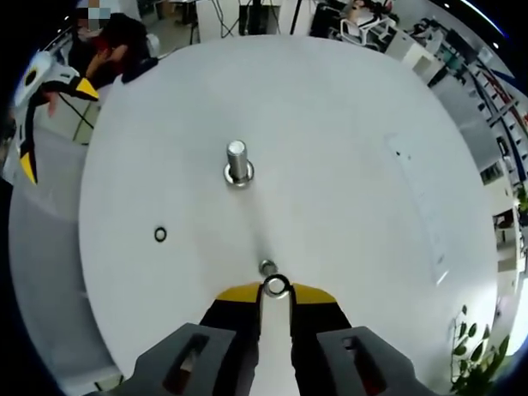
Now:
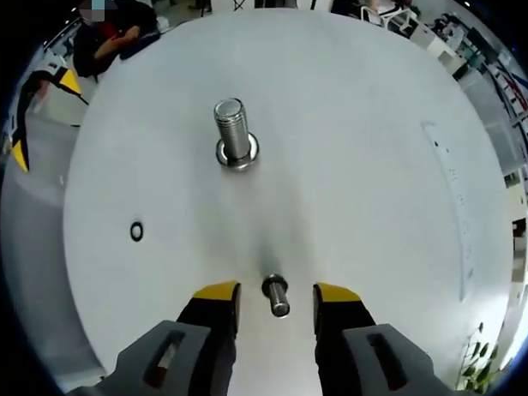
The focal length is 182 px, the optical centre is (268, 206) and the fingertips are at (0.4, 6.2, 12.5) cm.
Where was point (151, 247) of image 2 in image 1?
[173, 250]
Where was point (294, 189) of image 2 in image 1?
[281, 198]
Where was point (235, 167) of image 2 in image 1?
[237, 185]
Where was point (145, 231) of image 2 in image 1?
[168, 235]
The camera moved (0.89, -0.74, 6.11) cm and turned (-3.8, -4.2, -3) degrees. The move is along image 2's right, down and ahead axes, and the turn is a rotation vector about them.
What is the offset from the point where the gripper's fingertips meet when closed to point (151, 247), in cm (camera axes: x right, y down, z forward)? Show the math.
Match in image 1: (173, 250)
Lens distortion: too large to triangulate
Estimated depth ~ 14.1 cm
Right of the camera ~ -11.0 cm
Down from the camera ~ 3.8 cm
From the fingertips = (right, down, depth) - fingertips = (-11.0, 3.8, 14.1) - (0.4, 6.2, 12.5) = (-11.4, -2.4, 1.6) cm
Between the fingers? no
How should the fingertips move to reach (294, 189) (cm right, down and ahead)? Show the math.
Match in image 1: (281, 198)
Lens distortion: small
Without the rotation = (281, 198) rotated by (3.8, 4.2, 3) degrees = (295, 187)
Shift in y = 187 - 189 = -2 px, too small to triangulate
Estimated depth ~ 15.6 cm
Right of the camera = (x - centre x) * depth / focal length = (294 - 268) * 15.6 / 182 = 2.2 cm
Down from the camera = (y - centre y) * depth / focal length = (189 - 206) * 15.6 / 182 = -1.5 cm
From the fingertips = (right, down, depth) - fingertips = (2.2, -1.5, 15.6) - (0.4, 6.2, 12.5) = (1.8, -7.7, 3.1) cm
Between the fingers? no
